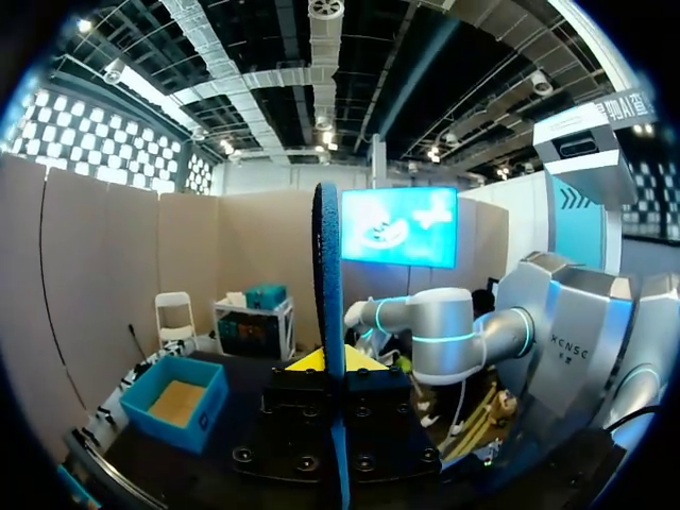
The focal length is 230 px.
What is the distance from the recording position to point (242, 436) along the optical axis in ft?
1.716

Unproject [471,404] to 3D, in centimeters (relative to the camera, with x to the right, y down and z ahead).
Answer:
(119.5, 129.7, 145.1)

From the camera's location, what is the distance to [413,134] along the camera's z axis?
5.724 meters

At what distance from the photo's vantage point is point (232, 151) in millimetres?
6599

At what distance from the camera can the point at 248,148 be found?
6747mm

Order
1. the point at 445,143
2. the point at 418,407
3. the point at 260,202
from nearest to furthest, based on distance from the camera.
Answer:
the point at 418,407, the point at 260,202, the point at 445,143

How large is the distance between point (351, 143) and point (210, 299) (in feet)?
21.763

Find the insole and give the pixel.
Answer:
(330, 308)

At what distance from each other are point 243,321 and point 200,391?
4.943ft

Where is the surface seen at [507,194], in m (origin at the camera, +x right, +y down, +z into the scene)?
(2.399, -0.927, 2.433)

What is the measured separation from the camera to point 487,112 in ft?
11.493

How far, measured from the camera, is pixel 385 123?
5.199m

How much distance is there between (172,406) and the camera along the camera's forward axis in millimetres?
544

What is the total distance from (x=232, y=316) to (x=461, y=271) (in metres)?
2.549

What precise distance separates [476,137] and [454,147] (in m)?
0.885

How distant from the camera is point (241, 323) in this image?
2.096 meters

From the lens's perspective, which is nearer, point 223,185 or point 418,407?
point 418,407

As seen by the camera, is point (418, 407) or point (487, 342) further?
point (418, 407)
